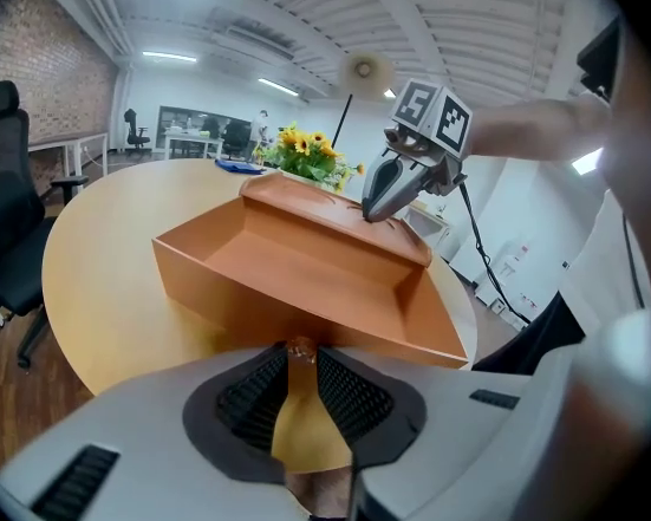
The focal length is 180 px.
closer to camera (the spot at pixel (281, 371) vs the spot at pixel (351, 155)) = the spot at pixel (281, 371)
camera-nearest of the spot at pixel (371, 252) and the spot at pixel (253, 127) = the spot at pixel (371, 252)
camera range to the spot at pixel (381, 123) = 10.0 ft
the spot at pixel (377, 96) camera depth = 9.5 ft
camera-to-spot at pixel (362, 104) distance = 10.2 ft
Euclidean the spot at pixel (362, 104)–the spot at pixel (253, 127) = 8.2 ft
